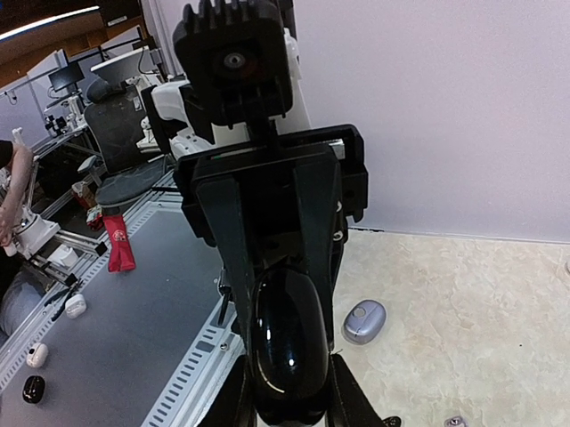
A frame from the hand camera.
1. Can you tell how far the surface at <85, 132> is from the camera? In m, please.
Around 2.572 metres.
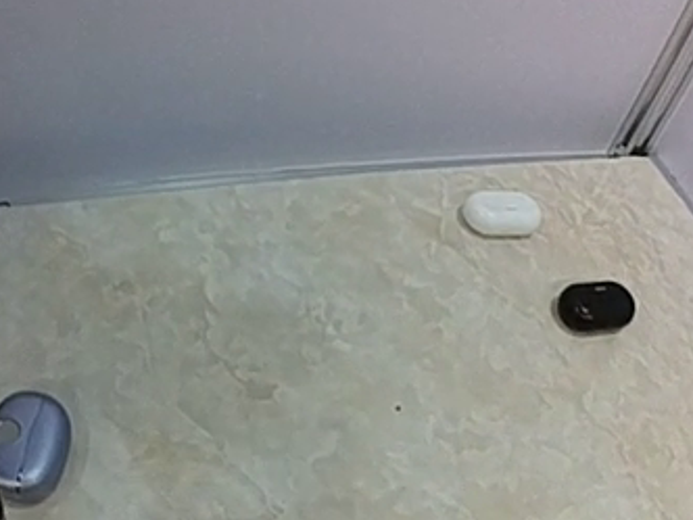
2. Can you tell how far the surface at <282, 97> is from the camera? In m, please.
Around 0.567 metres.
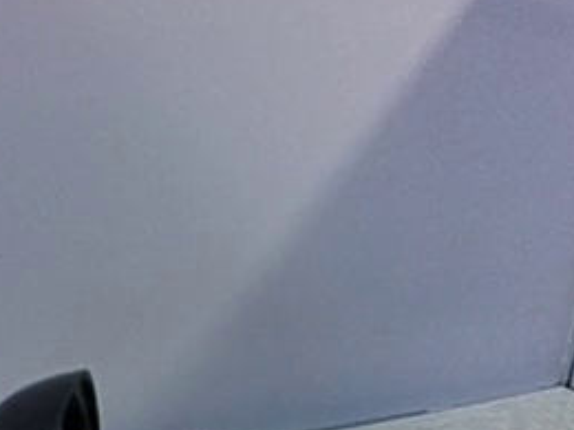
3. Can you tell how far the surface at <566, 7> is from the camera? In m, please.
Around 0.927 metres.
